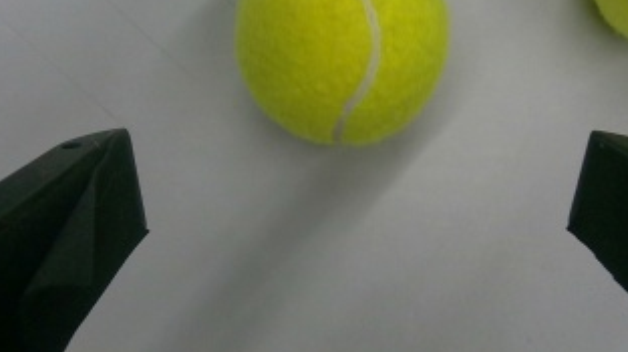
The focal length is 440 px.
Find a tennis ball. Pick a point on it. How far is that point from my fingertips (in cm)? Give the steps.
Where the fingertips would meet: pixel (357, 152), depth: about 10.8 cm
Tennis ball: pixel (343, 29), depth: about 11.0 cm
Ahead = object depth - fingertip depth = 11.0 - 10.8 = 0.2 cm
Right of the fingertips: about -0.4 cm
Down from the fingertips: about -3.1 cm
Straight-line distance = sqrt(ahead^2 + right^2 + down^2) = sqrt(0.2^2 + (-0.4)^2 + (-3.1)^2) = 3.1 cm
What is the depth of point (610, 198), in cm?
7.9
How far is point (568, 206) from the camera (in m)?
0.189
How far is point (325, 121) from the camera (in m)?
0.126
